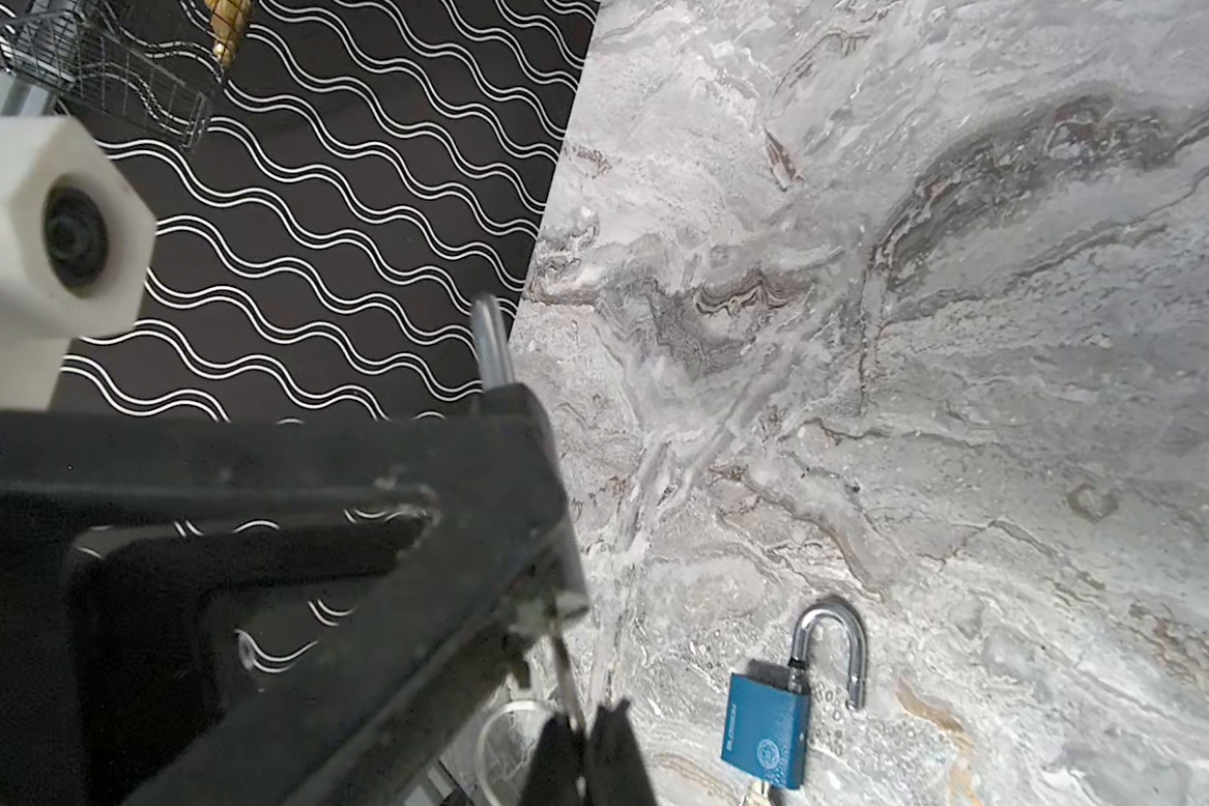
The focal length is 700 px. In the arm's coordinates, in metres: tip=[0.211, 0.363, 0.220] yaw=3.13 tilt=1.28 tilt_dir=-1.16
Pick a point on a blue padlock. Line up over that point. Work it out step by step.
Blue padlock: at (768, 738)
Going straight down, the gripper lands at: (579, 754)
Gap right in the image: about -0.127 m (as if seen from straight overhead; perspective puts the point's pixel right of the landing spot)
Gap up in the image: about 0.030 m
Image right, in the arm's axes = (cos(yaw), sin(yaw)) = (cos(3.13), sin(3.13)) = (-1.000, 0.012)
Image up, in the arm's axes = (-sin(yaw), cos(yaw)) = (-0.012, -1.000)
Move = gap right * image right + gap up * image up = -0.127 * (-1.000, 0.012) + 0.030 * (-0.012, -1.000) = (0.127, -0.032) m
Target = tip + move = (0.211, 0.363) + (0.127, -0.032) = (0.338, 0.331) m
Distance to move = sqrt(0.127^2 + (-0.032)^2) = 0.131 m
Lined up to begin with (within 0.02 m)? 0.131 >= 0.02, so no
